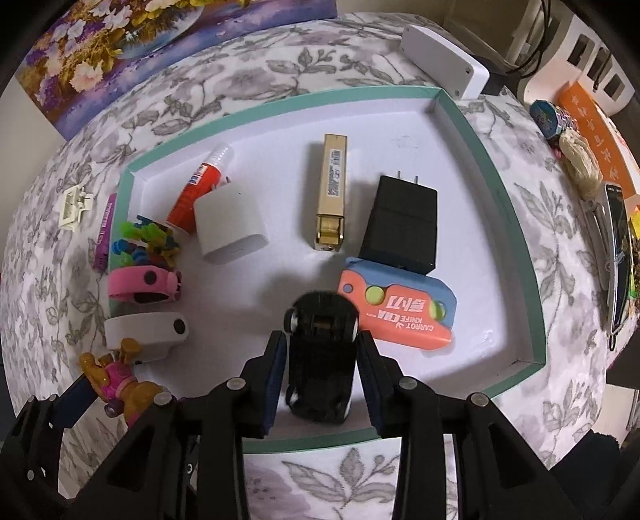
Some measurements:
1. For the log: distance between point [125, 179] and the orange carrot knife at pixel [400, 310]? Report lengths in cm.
~24.1 centimeters
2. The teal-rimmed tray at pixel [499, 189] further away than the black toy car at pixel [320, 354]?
yes
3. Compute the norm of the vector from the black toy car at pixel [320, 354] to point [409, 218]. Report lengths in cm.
8.5 centimeters or so.
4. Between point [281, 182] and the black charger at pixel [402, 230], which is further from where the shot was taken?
Farther: point [281, 182]
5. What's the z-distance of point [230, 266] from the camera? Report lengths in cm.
I'd estimate 15.7 centimeters.
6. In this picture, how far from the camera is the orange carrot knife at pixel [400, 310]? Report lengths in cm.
Approximately 12.2 centimeters.
